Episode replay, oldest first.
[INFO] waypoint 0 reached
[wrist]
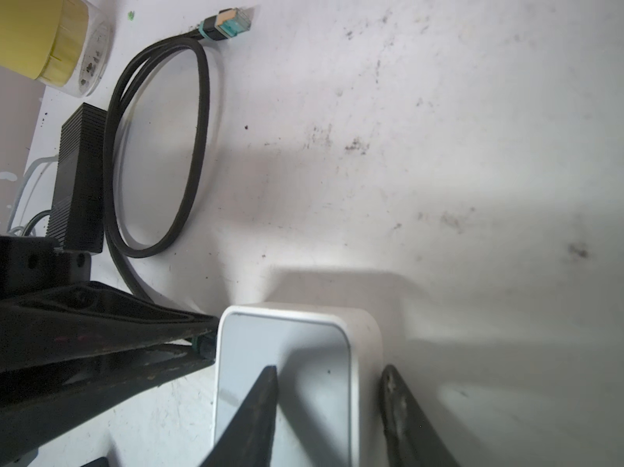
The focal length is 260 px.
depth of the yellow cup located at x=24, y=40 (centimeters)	29.9
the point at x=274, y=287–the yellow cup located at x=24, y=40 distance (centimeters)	39.5
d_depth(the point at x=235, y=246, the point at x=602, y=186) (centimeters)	8.7
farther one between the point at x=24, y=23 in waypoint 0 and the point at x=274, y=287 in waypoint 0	point at x=24, y=23 in waypoint 0
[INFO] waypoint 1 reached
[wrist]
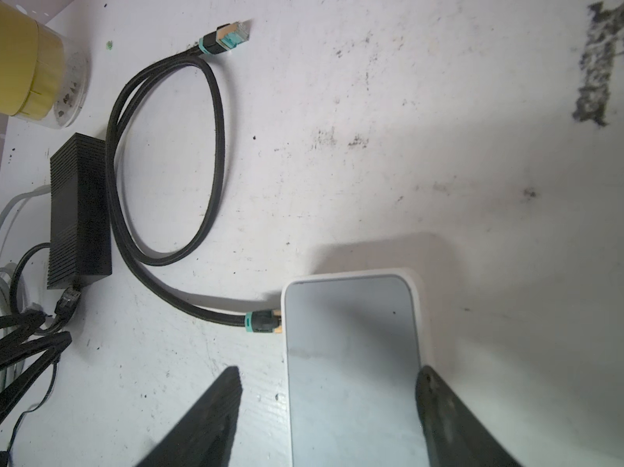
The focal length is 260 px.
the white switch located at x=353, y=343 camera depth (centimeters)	11.5
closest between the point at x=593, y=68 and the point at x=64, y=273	point at x=593, y=68
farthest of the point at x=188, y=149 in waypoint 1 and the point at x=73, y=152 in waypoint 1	point at x=73, y=152 in waypoint 1
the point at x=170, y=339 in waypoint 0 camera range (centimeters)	12.9
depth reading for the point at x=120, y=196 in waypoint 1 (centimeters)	28.3
